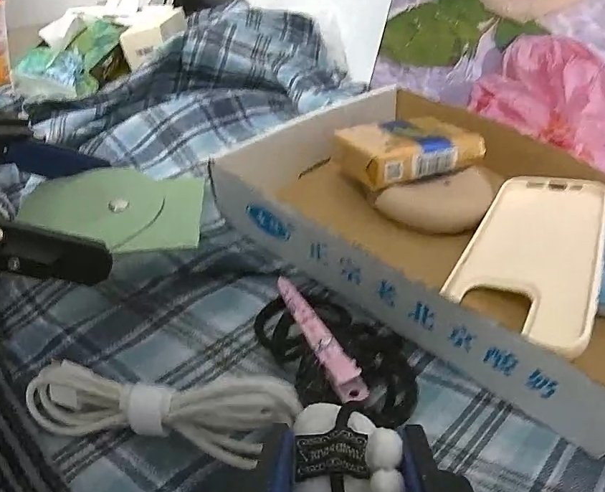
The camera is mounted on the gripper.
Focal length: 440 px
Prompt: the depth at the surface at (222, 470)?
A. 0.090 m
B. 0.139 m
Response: B. 0.139 m

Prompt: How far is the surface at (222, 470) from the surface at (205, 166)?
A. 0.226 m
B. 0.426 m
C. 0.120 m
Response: A. 0.226 m

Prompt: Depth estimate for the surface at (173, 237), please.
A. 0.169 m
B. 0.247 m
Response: A. 0.169 m

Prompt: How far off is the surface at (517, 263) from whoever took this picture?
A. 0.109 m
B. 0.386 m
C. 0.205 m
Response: C. 0.205 m

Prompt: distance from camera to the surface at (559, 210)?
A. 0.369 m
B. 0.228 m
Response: B. 0.228 m

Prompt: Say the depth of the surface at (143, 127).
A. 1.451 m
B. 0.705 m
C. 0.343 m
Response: C. 0.343 m

